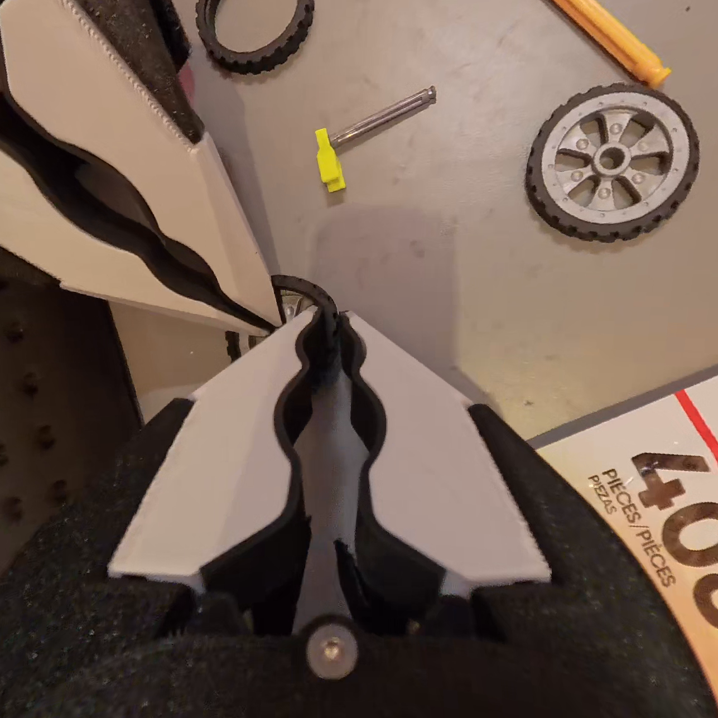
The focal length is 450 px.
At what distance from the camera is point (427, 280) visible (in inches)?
6.06

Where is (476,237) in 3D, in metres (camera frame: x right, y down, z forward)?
(0.038, -0.040, 0.151)

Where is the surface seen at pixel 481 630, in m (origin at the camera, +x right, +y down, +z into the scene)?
(0.016, 0.036, 0.061)

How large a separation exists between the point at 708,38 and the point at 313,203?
12.7cm

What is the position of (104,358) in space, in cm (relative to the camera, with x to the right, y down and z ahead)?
(-10.0, 0.0, 17.1)

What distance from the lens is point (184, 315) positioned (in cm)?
14.2

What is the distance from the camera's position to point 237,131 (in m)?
0.170

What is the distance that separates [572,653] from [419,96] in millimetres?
157

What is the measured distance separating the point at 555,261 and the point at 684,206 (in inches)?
1.48

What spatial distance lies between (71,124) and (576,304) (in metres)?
0.146

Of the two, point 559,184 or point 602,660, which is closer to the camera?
point 602,660

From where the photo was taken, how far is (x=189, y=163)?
0.111 m

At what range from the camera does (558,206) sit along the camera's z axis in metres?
0.140

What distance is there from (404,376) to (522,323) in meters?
0.062

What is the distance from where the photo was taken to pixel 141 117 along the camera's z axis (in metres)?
0.103

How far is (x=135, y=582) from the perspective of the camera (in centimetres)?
6.0

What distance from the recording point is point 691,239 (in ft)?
0.453

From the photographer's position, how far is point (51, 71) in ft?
0.309

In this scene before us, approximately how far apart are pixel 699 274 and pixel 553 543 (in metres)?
0.111

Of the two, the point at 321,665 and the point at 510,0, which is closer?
the point at 321,665

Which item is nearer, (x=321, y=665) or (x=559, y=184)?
(x=321, y=665)
